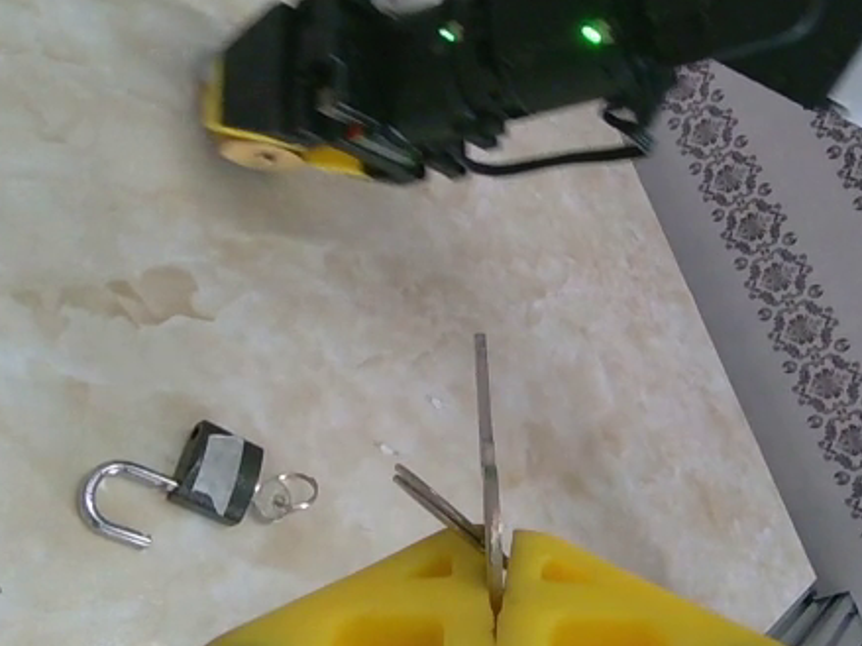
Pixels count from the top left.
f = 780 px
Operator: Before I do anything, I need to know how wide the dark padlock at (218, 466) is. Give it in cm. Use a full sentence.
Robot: To fit around the dark padlock at (218, 466), the fingers should spread 3.0 centimeters.
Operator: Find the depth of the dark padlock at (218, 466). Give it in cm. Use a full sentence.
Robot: In camera coordinates, the dark padlock at (218, 466) has a depth of 29.1 centimeters.
